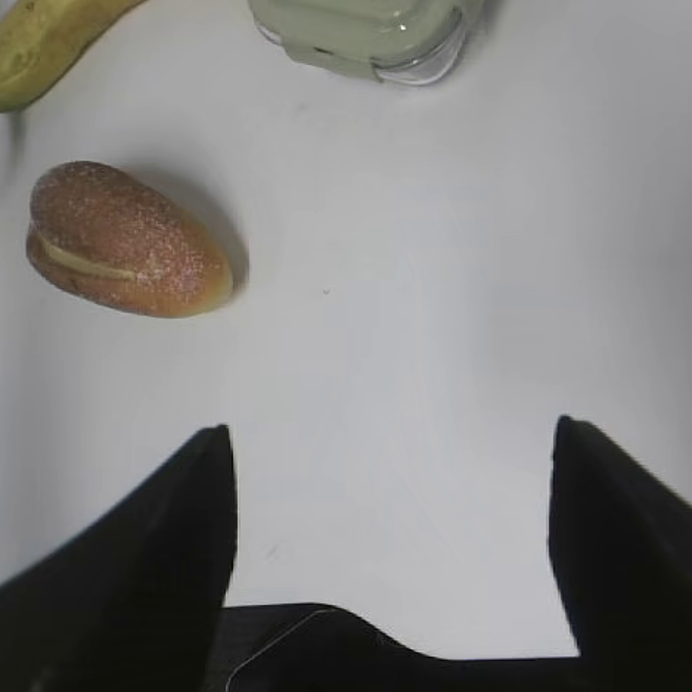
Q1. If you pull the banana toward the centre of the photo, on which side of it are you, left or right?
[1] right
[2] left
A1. 1

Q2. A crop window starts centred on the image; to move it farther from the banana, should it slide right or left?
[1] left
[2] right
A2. 2

